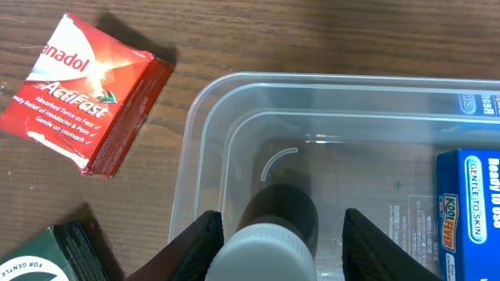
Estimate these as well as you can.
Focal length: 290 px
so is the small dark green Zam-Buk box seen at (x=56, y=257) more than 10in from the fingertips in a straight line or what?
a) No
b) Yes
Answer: a) No
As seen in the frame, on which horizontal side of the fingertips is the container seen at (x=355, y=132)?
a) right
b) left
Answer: a) right
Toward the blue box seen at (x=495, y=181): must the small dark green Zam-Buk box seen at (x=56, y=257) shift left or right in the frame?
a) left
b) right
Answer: b) right
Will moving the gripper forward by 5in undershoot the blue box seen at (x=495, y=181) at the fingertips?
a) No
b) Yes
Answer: a) No
